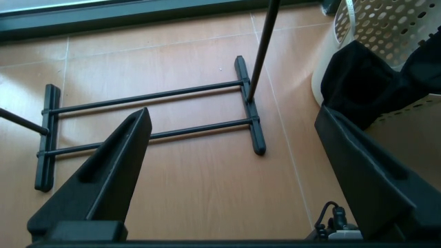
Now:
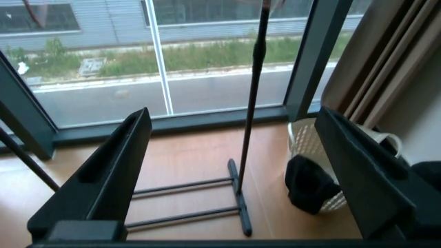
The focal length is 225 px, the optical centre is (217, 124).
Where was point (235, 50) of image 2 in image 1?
out of view
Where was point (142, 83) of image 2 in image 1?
out of view
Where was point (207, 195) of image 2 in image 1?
[206, 107]
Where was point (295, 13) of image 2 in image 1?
out of view
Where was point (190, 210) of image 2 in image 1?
[186, 123]
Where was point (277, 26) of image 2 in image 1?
out of view
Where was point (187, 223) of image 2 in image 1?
[182, 137]
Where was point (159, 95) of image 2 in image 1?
out of view
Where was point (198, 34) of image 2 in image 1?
out of view
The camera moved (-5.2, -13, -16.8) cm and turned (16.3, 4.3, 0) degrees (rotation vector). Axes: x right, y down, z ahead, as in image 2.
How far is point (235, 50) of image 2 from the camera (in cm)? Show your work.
Same point in image 1: out of view, so can't triangulate
Estimated depth ~ 119.5 cm
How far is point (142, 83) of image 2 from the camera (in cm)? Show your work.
Same point in image 1: out of view, so can't triangulate
Estimated depth ~ 120.7 cm
